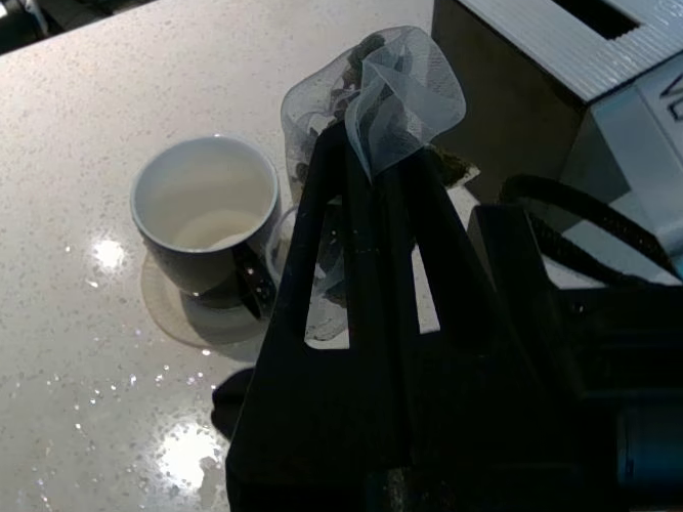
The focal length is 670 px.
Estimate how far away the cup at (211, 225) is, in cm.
40.5
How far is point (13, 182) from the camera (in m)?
0.536
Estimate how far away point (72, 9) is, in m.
1.650
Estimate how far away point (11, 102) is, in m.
0.595
